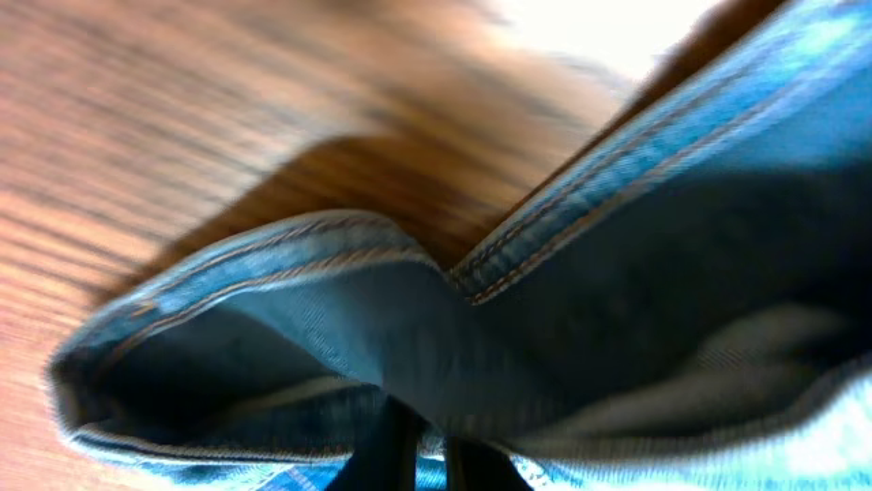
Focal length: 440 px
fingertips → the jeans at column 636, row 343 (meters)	0.045
